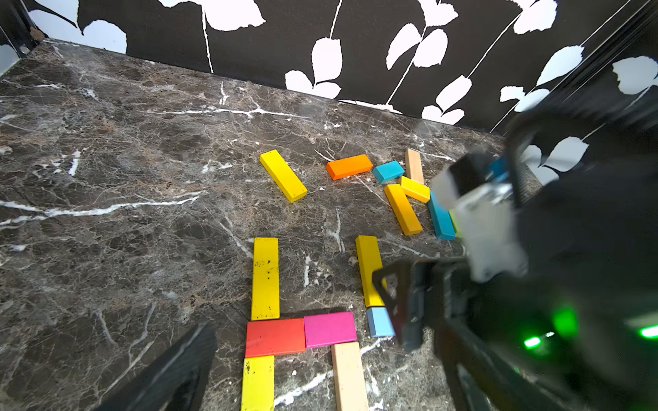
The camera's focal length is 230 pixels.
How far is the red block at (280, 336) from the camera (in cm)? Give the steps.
Real span: about 5.9 cm
Opposite edges: (246, 339), (304, 334)
Apparent span = sqrt((304 - 246)^2 + (339 - 334)^2) = 58 px
Distance = focal length * real span / apparent span = 230 * 5.9 / 58 = 23.4 cm
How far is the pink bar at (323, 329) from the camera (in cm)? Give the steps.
Real span: about 5.9 cm
Opposite edges: (305, 332), (355, 326)
Apparent span = sqrt((355 - 305)^2 + (332 - 326)^2) = 50 px
Distance = focal length * real span / apparent span = 230 * 5.9 / 50 = 27.1 cm
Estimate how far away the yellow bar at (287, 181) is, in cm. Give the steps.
Real span: about 9.3 cm
Opposite edges: (266, 152), (300, 198)
Apparent span = sqrt((300 - 266)^2 + (198 - 152)^2) = 57 px
Distance = focal length * real span / apparent span = 230 * 9.3 / 57 = 37.5 cm
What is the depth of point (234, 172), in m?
0.351
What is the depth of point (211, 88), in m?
0.444
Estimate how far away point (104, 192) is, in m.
0.281
